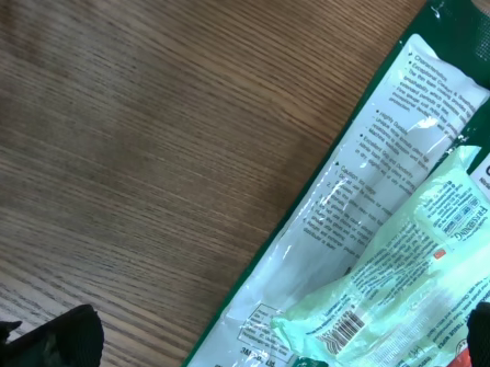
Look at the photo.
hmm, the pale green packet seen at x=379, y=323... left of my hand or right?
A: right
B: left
A
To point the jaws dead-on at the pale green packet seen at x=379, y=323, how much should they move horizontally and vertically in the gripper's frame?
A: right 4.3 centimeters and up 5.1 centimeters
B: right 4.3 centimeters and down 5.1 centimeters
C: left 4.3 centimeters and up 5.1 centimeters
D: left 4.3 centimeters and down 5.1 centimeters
B
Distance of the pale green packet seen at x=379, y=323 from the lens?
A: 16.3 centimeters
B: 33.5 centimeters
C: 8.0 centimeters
A
